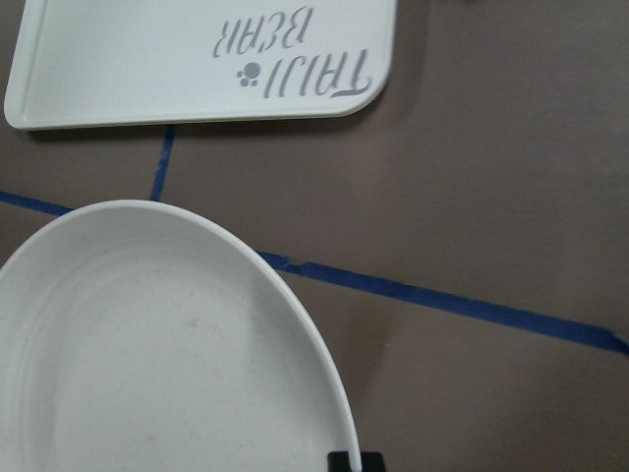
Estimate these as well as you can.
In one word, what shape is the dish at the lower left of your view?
Round
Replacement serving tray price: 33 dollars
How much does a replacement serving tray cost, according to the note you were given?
33 dollars
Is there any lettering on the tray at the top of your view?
Yes, there is.
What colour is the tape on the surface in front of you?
The tape is blue.
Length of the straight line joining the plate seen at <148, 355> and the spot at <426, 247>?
154 millimeters
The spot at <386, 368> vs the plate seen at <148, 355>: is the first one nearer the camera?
No
